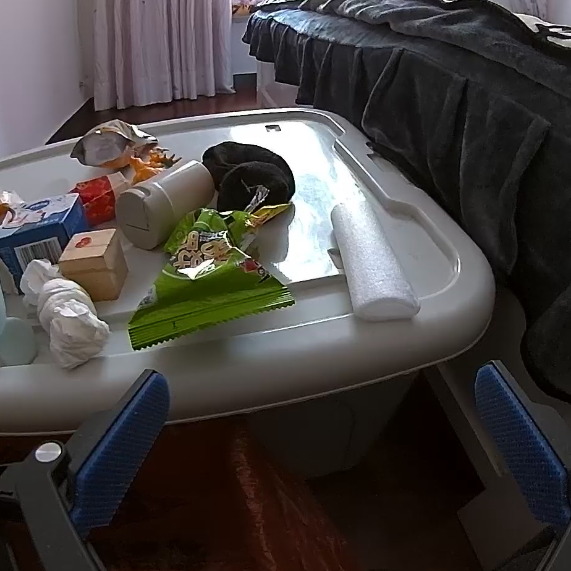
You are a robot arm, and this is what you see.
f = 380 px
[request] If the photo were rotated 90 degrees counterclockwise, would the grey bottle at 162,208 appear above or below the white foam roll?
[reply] below
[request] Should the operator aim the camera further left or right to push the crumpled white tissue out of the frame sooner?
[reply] right
